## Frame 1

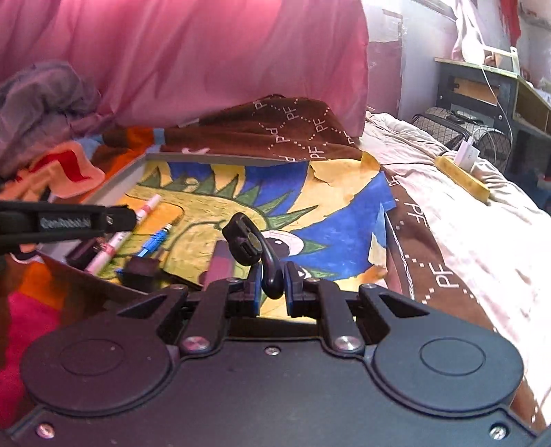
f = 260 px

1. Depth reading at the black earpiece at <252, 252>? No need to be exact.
13 centimeters
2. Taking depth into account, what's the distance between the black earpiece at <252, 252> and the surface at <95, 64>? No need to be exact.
77 centimeters
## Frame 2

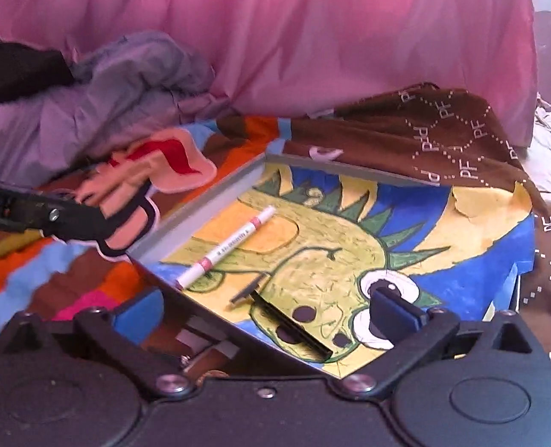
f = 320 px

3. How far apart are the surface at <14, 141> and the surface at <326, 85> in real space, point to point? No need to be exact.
67 centimeters
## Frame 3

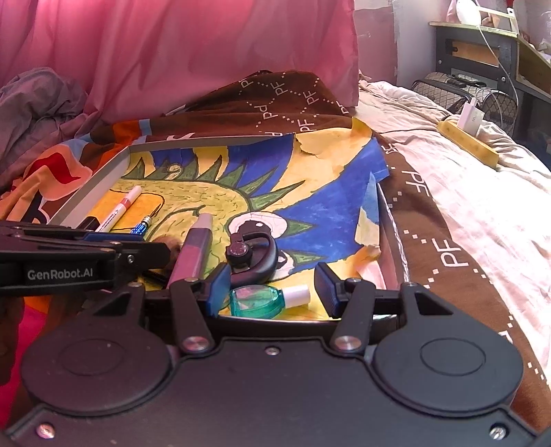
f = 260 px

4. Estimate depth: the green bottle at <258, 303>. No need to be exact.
16 centimeters
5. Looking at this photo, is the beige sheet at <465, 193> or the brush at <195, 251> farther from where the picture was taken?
the beige sheet
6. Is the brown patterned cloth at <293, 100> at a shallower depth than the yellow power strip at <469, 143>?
nope
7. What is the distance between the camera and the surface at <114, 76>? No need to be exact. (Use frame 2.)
56 centimeters
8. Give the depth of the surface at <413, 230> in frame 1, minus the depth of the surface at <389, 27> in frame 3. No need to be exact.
-38 centimeters
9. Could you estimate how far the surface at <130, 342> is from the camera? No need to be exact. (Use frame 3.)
5 centimeters
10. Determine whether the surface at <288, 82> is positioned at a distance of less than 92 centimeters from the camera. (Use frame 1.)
yep
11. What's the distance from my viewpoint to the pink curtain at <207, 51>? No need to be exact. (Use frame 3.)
54 centimeters
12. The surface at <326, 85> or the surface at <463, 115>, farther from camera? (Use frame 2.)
the surface at <326, 85>
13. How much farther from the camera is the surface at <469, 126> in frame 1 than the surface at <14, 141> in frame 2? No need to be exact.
8 centimeters
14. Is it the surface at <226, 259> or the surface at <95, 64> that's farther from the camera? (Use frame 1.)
the surface at <95, 64>
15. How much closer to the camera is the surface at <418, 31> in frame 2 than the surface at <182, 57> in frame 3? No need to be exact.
8 centimeters
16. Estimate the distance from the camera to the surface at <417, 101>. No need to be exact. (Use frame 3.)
54 centimeters
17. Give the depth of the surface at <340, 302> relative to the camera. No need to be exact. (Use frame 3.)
9 centimeters
